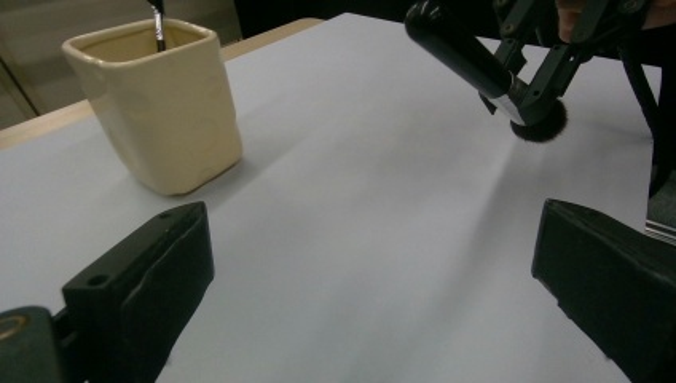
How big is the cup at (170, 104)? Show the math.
True span ≈ 13.0 cm
Opposite edges: (130, 25), (208, 180)
Span in the image = √((208 - 130)² + (180 - 25)²) = 174 px
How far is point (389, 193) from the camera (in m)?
0.277
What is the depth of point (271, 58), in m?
0.496
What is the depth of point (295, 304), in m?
0.205
